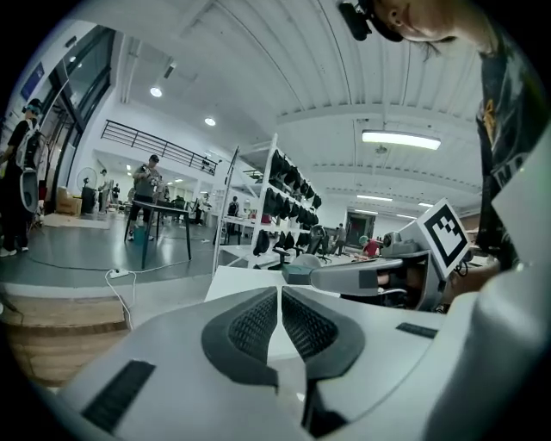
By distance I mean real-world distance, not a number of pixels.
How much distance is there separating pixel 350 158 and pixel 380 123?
1342 mm

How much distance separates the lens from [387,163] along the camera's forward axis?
246.5 centimetres

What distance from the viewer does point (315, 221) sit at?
262.7 cm

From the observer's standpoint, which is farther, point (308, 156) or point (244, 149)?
point (308, 156)

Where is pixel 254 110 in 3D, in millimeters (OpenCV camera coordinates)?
(-394, -1802, 1686)

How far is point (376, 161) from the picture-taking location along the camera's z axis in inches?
99.04

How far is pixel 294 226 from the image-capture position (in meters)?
2.02

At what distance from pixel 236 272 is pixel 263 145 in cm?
135.3

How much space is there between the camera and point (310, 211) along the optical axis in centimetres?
241.5

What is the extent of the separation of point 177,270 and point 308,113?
2.94 metres

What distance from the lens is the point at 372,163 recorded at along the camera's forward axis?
2.70 m

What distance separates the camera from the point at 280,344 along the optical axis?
0.29 m

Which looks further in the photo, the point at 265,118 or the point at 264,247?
the point at 265,118

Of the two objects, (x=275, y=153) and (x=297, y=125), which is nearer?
(x=275, y=153)

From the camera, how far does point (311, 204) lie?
294.1 cm

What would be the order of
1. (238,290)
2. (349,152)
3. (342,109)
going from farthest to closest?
(349,152) → (342,109) → (238,290)

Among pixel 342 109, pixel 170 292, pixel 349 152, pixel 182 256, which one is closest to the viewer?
pixel 170 292

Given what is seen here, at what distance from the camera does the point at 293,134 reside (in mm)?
2390

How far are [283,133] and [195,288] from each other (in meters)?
2.99

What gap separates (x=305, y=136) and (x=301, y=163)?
118.2cm

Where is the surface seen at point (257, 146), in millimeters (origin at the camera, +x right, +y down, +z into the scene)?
(-249, -898, 1396)

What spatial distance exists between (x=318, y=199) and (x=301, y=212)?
0.97 metres

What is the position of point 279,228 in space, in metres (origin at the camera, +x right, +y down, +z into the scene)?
(0.005, 0.071, 1.582)
